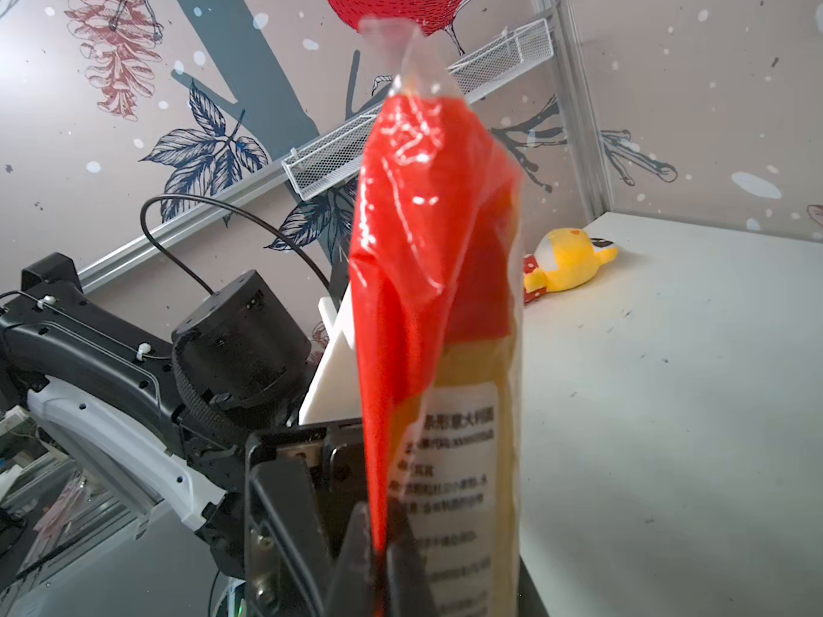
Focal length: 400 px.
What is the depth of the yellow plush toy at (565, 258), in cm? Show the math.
Actual span ≈ 8.8 cm
Edge pixels: (555, 230), (575, 286)
Apparent span = √((575 - 555)² + (286 - 230)²) = 59 px
Depth = focal length × actual span / apparent span = 400 × 8.8 / 59 = 59.7 cm
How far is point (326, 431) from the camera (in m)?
0.19
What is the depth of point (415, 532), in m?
0.08
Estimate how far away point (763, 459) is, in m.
0.35
